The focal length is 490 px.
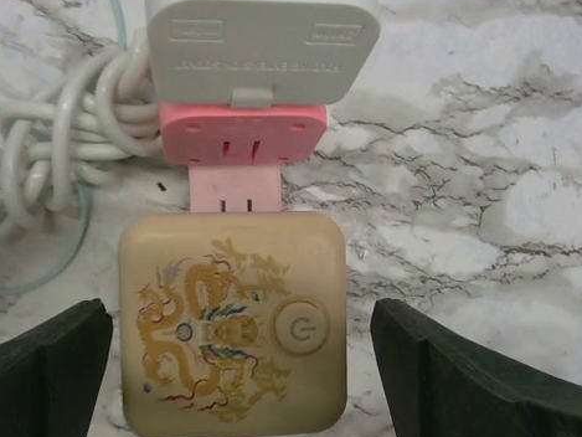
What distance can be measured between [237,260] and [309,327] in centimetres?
2.4

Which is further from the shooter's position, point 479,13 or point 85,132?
point 479,13

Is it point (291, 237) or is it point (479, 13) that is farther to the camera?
point (479, 13)

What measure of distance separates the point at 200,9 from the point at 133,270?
67mm

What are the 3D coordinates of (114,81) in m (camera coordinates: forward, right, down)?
(0.191, -0.070, -0.054)

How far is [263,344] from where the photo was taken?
11.6 centimetres

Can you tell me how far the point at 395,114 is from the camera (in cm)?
28.1

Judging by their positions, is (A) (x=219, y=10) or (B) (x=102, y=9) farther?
(B) (x=102, y=9)

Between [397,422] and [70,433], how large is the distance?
0.083 m

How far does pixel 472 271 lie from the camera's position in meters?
0.290

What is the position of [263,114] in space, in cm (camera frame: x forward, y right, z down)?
(17.7, -1.0, -3.7)

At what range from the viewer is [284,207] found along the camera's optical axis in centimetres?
26.6

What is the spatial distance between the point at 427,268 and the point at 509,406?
0.219m

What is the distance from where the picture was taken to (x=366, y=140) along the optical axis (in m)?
0.277

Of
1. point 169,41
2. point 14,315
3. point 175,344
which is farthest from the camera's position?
point 14,315

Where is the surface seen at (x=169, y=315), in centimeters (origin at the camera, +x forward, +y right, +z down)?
(11.3, -2.9, 2.3)

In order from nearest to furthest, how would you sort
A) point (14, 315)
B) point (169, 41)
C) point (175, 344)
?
point (175, 344), point (169, 41), point (14, 315)

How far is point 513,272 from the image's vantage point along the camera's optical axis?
296 mm

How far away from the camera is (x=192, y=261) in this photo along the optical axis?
4.51 inches

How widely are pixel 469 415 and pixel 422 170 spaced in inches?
8.45

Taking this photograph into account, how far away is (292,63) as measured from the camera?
151 mm

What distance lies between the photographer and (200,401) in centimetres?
11.4

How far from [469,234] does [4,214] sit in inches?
9.86
